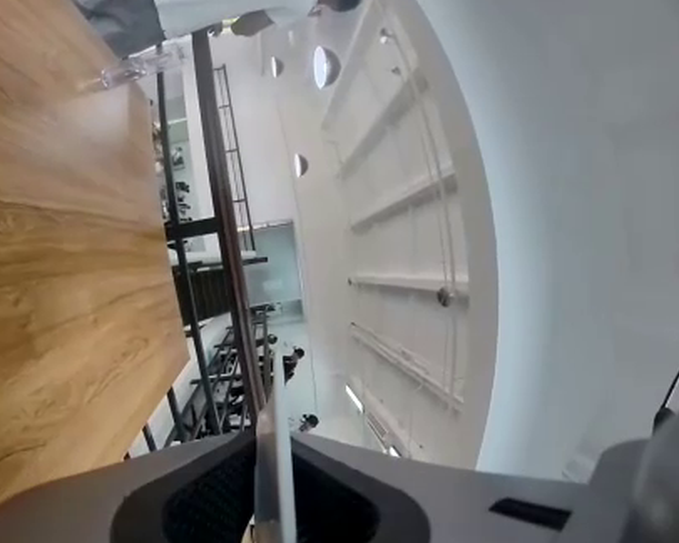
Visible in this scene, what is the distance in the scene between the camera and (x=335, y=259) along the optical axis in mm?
5659

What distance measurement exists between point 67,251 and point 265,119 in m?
6.00

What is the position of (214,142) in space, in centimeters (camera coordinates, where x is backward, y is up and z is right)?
(-83.4, 50.2, -43.4)

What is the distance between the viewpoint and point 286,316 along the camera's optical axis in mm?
6010

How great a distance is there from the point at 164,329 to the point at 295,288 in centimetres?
547.0

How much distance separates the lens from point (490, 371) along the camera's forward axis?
1.16 meters

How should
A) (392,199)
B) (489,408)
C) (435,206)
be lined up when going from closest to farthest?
(489,408)
(435,206)
(392,199)

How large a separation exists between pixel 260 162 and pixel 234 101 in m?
1.63

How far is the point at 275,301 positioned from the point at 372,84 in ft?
15.70

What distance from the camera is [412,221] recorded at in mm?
3934

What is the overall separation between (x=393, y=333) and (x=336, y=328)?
165.5 centimetres

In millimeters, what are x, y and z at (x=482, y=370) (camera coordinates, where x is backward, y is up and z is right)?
(-1215, -467, 746)

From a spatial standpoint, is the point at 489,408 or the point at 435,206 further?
the point at 435,206

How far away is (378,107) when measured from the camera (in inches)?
148.42

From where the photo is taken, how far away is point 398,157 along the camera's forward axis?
12.691 ft

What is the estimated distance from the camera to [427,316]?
363.8 cm

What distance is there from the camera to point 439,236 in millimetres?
3408

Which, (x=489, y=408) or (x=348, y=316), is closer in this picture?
(x=489, y=408)

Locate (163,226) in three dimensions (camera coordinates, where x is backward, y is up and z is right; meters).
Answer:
(-0.678, 0.165, -0.549)

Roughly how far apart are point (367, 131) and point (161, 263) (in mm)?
4380

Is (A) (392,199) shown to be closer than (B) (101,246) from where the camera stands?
No

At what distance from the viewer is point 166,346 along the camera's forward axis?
548 millimetres

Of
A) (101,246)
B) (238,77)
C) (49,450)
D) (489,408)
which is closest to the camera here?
(49,450)
